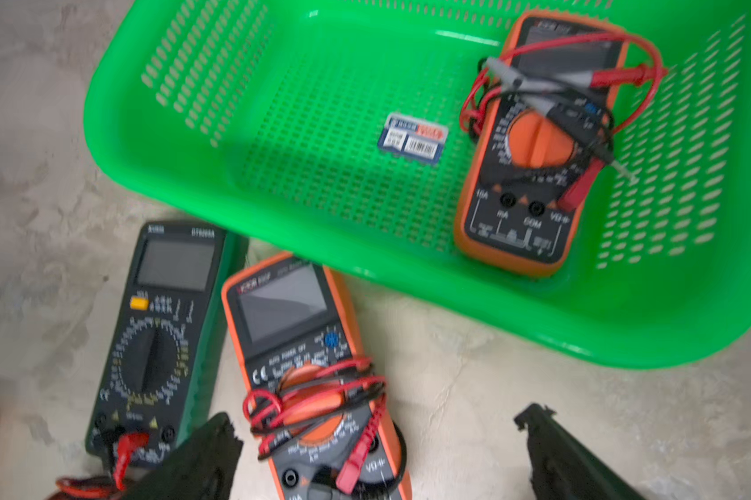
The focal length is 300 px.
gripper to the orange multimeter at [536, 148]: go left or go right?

Right, as far as I can tell.

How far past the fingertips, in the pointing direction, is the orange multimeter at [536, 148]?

I'd say 147 mm.

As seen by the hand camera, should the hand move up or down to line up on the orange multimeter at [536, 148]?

Up in the wrist-cam view.

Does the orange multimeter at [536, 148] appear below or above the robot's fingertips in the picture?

In the picture, the orange multimeter at [536, 148] is above the robot's fingertips.

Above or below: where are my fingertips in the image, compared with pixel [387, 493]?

The fingertips appear above pixel [387, 493] in the image.

